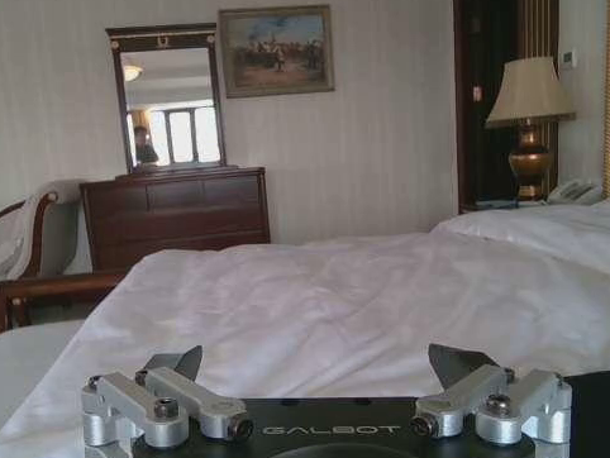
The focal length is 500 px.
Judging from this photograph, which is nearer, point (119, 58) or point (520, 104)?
point (520, 104)

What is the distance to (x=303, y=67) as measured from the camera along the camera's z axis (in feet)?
12.084

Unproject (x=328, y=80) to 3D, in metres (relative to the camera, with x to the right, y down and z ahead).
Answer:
(0.172, -1.100, 3.732)

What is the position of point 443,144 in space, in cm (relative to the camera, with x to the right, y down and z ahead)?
(108.5, -65.9, 396.9)

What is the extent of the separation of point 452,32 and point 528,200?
5.834ft

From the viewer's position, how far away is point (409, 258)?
139.2cm

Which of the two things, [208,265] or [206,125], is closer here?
[208,265]

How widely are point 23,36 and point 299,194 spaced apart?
2.181 meters

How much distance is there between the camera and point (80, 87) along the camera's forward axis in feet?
11.236

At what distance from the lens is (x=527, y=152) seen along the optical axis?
2.660m

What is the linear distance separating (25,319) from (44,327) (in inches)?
56.52

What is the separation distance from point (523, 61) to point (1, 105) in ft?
10.730

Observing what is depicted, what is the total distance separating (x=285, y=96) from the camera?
3.697m

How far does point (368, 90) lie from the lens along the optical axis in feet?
12.485

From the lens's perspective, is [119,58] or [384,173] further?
[384,173]

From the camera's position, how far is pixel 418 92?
3.878m

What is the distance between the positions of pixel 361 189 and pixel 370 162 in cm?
21.4

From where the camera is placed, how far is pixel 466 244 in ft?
4.920

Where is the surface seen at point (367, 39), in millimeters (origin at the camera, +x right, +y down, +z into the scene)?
(464, -1406, 3754)

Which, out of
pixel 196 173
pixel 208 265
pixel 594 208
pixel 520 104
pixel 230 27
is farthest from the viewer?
pixel 230 27

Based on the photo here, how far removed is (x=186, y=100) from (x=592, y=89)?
2.496m

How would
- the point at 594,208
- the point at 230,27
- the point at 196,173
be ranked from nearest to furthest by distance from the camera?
the point at 594,208, the point at 196,173, the point at 230,27

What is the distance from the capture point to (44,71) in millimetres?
3371
